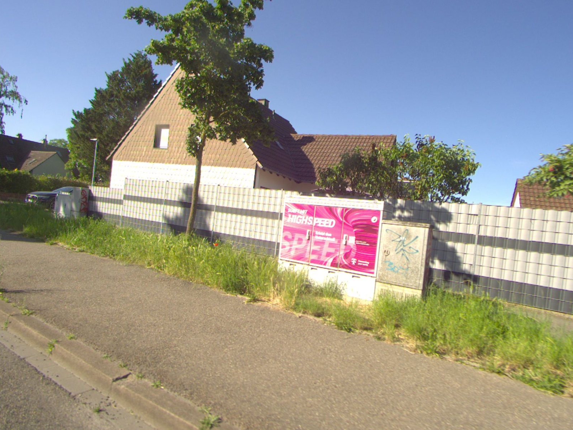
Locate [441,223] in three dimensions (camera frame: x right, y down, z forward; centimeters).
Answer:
(337, 18, 748)

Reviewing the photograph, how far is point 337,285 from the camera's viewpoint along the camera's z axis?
6.10 metres

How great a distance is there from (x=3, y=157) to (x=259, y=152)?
5317 centimetres

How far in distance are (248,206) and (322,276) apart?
16.0ft

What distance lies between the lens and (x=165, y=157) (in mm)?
17280

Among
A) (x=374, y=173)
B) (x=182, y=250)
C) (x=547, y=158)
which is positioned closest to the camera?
(x=547, y=158)

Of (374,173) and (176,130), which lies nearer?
(374,173)

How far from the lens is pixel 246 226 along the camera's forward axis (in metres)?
10.6

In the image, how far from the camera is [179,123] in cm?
1700

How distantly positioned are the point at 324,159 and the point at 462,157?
37.2 feet

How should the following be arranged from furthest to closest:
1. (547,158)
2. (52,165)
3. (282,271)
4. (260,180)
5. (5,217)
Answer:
1. (52,165)
2. (260,180)
3. (5,217)
4. (282,271)
5. (547,158)

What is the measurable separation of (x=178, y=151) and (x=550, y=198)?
15.6 metres

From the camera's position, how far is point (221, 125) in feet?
25.1

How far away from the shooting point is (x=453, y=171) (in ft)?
24.8

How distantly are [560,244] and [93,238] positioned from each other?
32.2 feet

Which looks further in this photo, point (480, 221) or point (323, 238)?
point (480, 221)

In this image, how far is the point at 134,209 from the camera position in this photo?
45.3 feet

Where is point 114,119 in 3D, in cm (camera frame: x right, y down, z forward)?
(-1819, -971, 3907)

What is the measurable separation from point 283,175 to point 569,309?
39.3ft

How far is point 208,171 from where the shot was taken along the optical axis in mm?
16062

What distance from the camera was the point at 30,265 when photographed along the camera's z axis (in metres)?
6.46

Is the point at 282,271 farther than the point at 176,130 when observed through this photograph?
No

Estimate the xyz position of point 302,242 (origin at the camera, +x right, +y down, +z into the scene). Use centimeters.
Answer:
(31, 50, 656)
